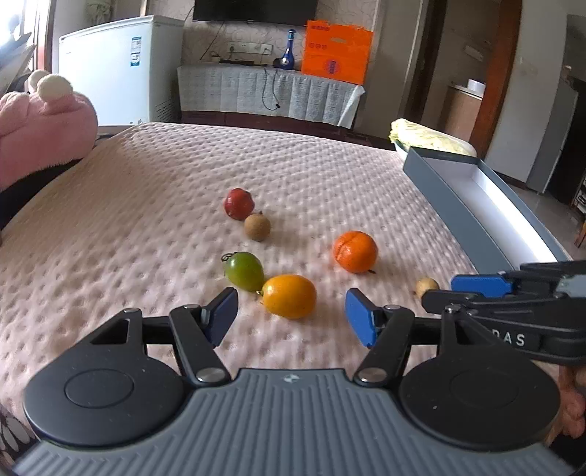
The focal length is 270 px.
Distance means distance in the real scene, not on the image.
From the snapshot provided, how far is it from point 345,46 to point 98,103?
5.504ft

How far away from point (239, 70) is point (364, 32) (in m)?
0.826

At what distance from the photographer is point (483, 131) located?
82.48 inches

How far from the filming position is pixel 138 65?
1265 millimetres

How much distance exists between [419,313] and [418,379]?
181mm

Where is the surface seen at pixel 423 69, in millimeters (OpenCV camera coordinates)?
(1686, -2050, 2774)

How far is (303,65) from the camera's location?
1.535m

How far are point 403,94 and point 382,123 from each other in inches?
12.60

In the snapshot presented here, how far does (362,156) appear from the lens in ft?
1.655

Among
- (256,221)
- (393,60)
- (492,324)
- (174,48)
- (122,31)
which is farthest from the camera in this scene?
(393,60)

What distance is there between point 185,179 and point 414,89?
7.507ft

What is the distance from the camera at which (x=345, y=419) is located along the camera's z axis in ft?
0.149

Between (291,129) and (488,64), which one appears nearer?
(291,129)

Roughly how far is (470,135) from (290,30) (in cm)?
228.4

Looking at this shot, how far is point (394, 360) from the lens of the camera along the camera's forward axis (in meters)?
0.066

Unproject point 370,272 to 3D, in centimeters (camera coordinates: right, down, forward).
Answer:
(7.3, 4.1, 24.9)

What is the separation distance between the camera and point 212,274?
0.717 feet

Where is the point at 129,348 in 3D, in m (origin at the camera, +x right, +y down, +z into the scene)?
(-0.047, 0.034, 0.062)

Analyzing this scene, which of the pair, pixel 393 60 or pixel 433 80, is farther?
pixel 433 80

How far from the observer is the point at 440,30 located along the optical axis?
236.1cm

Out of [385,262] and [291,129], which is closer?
[385,262]

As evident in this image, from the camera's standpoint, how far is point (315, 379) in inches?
2.31

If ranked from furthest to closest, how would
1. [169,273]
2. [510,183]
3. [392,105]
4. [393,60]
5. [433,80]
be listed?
[433,80], [510,183], [392,105], [393,60], [169,273]
